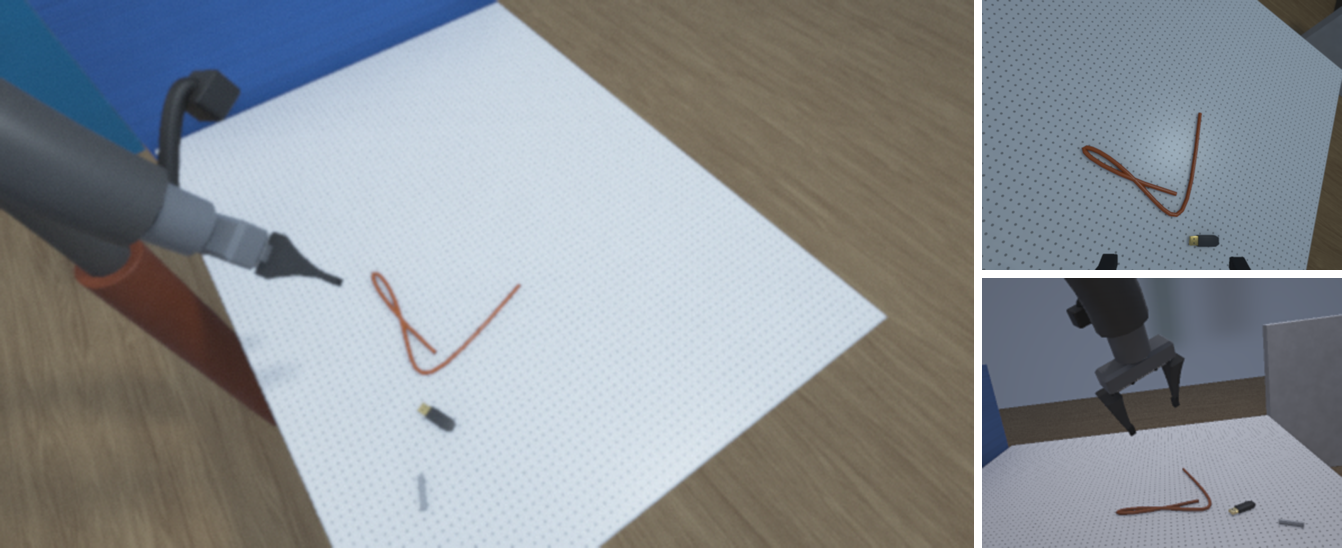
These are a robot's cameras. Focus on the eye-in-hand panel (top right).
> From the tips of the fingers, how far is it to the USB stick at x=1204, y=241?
The USB stick at x=1204, y=241 is 21.2 cm away.
